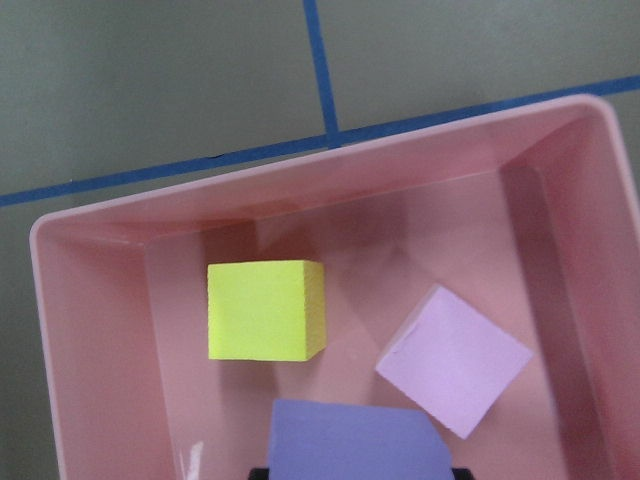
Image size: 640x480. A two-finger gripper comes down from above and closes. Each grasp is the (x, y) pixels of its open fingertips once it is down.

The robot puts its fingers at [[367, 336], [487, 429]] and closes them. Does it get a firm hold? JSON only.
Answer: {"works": true}

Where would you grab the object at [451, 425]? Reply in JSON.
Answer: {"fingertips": [[393, 311], [506, 397]]}

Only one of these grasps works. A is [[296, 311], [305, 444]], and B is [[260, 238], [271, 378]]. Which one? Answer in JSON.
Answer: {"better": "B", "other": "finger_hits_object"}

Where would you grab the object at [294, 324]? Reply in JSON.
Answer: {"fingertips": [[256, 376], [286, 236]]}

